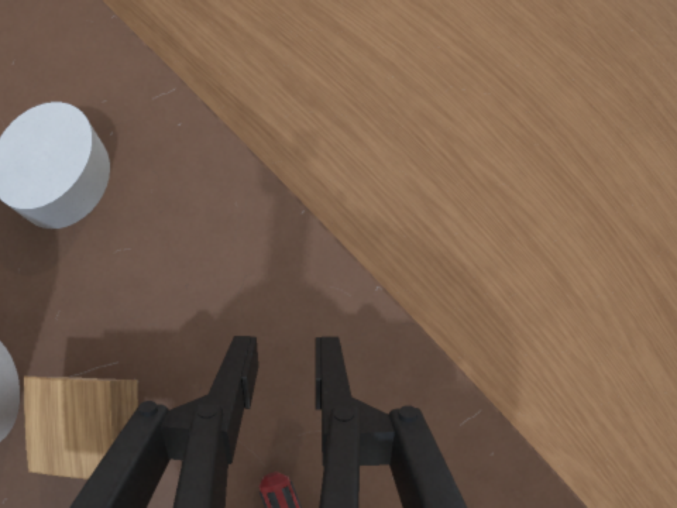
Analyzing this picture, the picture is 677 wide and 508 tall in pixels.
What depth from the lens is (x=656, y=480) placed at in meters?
0.886

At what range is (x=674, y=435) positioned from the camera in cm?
93.0

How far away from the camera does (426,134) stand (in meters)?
1.016

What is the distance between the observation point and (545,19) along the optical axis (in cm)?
124.2

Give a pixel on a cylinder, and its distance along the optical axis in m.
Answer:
[50,165], 0.142 m

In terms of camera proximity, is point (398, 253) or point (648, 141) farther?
point (648, 141)

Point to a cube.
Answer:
(74, 422)

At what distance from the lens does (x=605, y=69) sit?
123.3 centimetres

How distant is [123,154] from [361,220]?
77.0cm

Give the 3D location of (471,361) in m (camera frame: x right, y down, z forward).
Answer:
(0.284, 0.228, 0.889)

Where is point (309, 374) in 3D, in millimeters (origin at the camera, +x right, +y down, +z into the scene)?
(-11, 46, 164)

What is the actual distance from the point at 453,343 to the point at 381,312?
77.0 centimetres

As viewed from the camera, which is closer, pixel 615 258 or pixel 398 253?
pixel 398 253

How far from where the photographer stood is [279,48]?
1018 mm

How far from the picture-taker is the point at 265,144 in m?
0.940

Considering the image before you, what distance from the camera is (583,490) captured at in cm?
85.1

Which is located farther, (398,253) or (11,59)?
(398,253)

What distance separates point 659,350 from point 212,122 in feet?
4.221

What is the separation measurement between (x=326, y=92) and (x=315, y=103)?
45 mm
